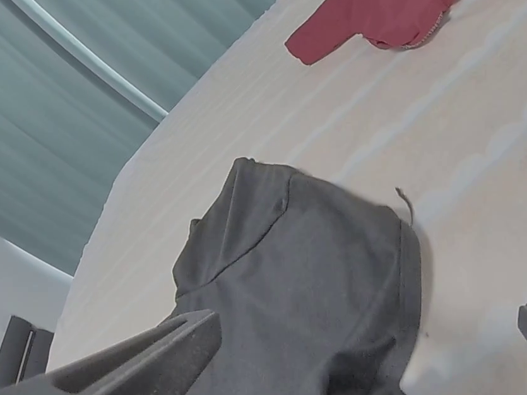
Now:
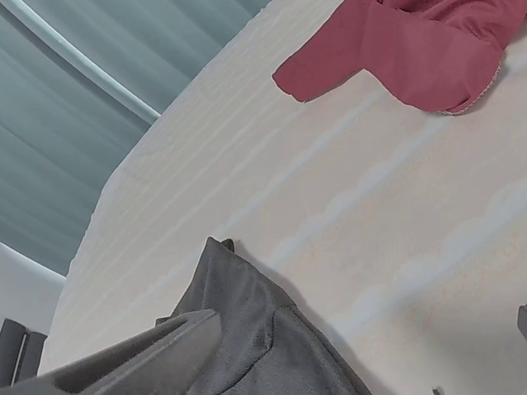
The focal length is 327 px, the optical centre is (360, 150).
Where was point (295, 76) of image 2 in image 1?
[302, 42]
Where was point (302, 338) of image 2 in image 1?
[311, 184]
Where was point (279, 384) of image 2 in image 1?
[293, 224]
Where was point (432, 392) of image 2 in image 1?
[396, 192]
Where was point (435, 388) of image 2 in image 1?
[398, 189]
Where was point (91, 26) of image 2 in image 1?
[105, 29]
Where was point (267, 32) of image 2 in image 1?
[273, 27]
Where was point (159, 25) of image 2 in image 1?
[168, 28]
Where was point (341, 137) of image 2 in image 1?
[338, 79]
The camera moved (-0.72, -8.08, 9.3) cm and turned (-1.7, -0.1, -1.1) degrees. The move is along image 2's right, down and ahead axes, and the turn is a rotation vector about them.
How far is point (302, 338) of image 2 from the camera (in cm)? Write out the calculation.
Same point in image 1: (311, 184)
Lens distortion: too large to triangulate
Depth: about 15.6 cm
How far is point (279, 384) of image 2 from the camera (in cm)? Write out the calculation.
Same point in image 1: (293, 224)
Lens distortion: too large to triangulate
Depth: about 15.5 cm
